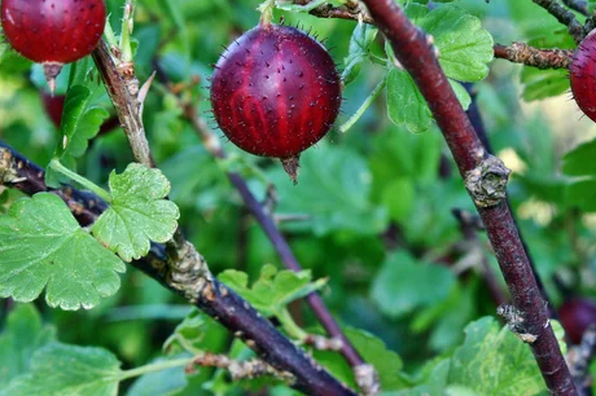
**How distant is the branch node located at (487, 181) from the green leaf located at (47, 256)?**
Approx. 63 millimetres.

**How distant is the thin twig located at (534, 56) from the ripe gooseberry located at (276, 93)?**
Approx. 38 millimetres.

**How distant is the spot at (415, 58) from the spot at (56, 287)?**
Approx. 62 millimetres.

